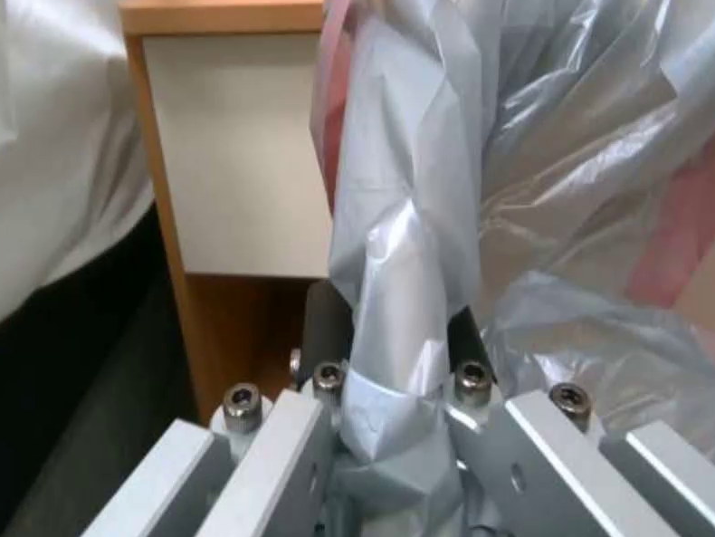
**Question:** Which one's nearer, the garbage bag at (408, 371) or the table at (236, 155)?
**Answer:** The garbage bag

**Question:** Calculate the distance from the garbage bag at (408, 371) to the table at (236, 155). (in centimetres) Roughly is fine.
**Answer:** 26 cm

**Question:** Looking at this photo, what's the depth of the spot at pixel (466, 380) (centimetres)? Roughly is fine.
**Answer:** 10 cm

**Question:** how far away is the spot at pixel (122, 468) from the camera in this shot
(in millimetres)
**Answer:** 523 mm

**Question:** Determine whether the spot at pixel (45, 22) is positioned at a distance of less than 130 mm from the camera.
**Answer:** No

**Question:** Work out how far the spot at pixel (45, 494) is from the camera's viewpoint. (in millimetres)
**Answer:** 383 mm

